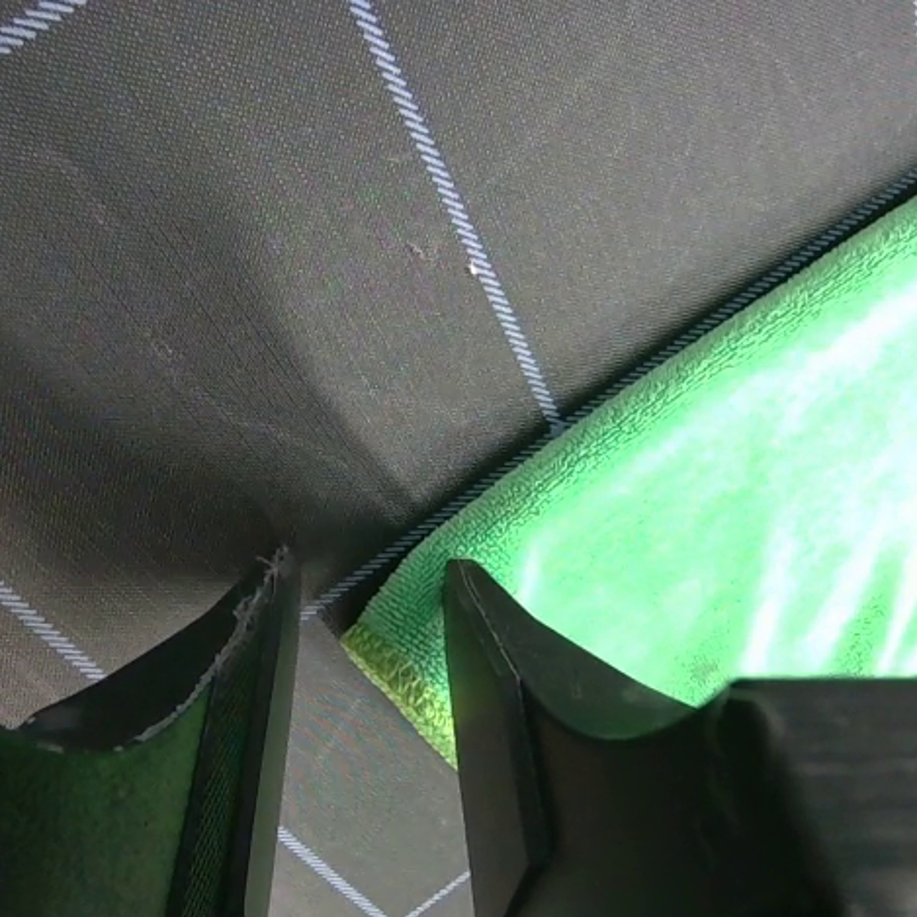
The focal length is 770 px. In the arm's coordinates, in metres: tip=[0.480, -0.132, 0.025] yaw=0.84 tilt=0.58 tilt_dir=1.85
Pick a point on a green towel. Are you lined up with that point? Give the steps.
Green towel: at (738, 509)
Where the gripper would land: (356, 548)
Gap right in the image ~ 0.093 m
Gap up in the image ~ -0.002 m
Image right, in the arm's axes = (cos(yaw), sin(yaw)) = (cos(0.84), sin(0.84)) = (0.667, 0.745)
Image up, in the arm's axes = (-sin(yaw), cos(yaw)) = (-0.745, 0.667)
Move = gap right * image right + gap up * image up = 0.093 * (0.667, 0.745) + (-0.002) * (-0.745, 0.667) = (0.064, 0.068) m
Goal = tip + move = (0.480, -0.132) + (0.064, 0.068) = (0.544, -0.064) m
Length of the move = sqrt(0.064**2 + 0.068**2) = 0.093 m
Lined up (within 0.02 m)? 0.093 >= 0.02, so no
